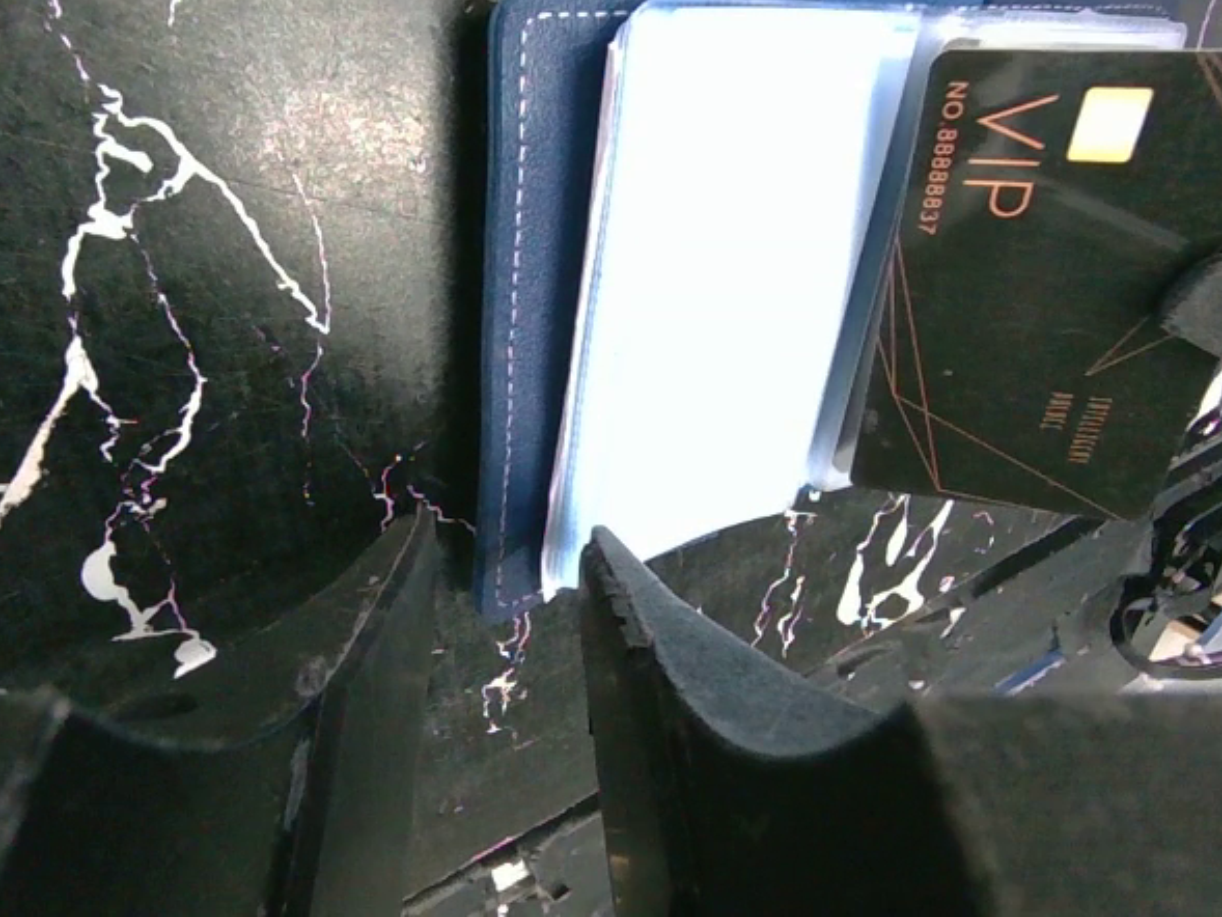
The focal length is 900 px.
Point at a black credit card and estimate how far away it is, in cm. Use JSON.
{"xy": [1108, 164], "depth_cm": 13.5}
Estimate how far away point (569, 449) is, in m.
0.15
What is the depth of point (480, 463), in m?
0.15
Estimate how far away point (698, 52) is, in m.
0.12
